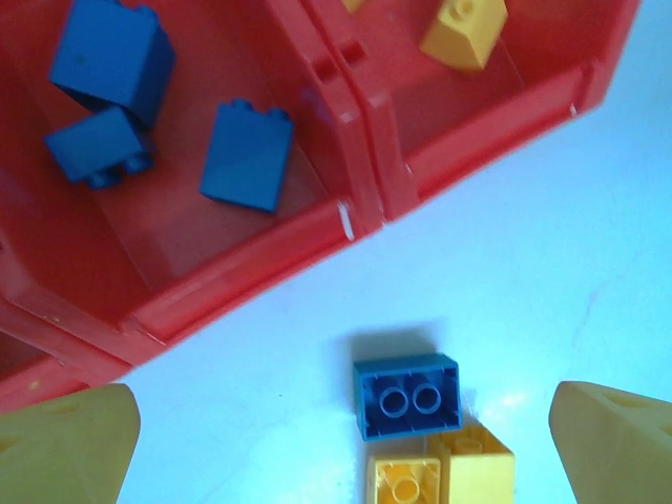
lateral correction for the blue brick near (x=244, y=173) - Left.
gripper aim correction toward the yellow brick near (x=477, y=464) - Right by 62 millimetres; down by 96 millimetres.
L/R of the blue lego near (x=406, y=396) w.r.t. gripper - Right.
fingertips to the blue lego near (x=406, y=396) along approach axis - 76 millimetres.
approach-axis distance from the fingertips to the yellow brick near (x=477, y=464) - 57 millimetres.
